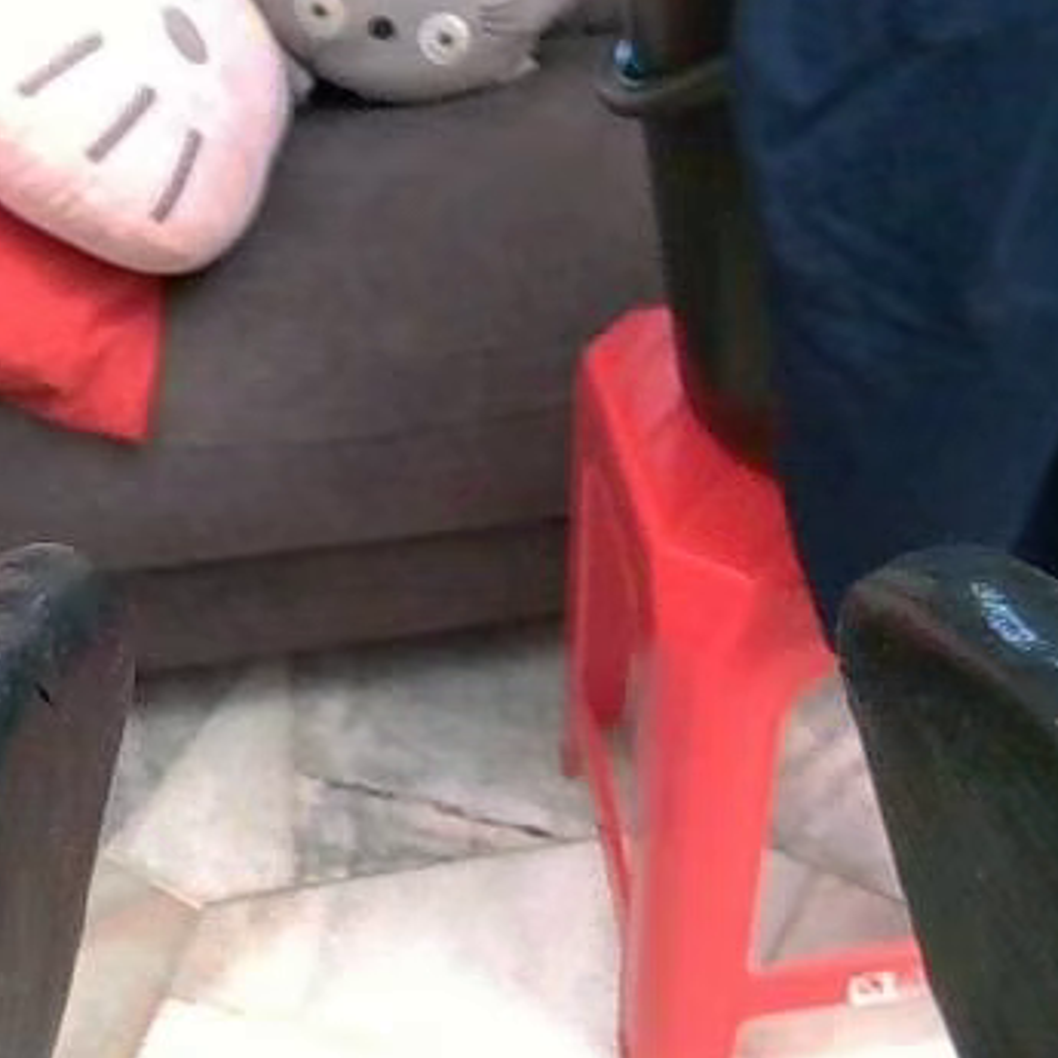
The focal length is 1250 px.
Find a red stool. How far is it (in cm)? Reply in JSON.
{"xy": [694, 639], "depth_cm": 60.5}
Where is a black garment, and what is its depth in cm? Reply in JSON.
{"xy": [1022, 47], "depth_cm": 39.4}
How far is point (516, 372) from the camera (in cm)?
87.2
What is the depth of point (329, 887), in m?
1.00
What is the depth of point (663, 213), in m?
0.56
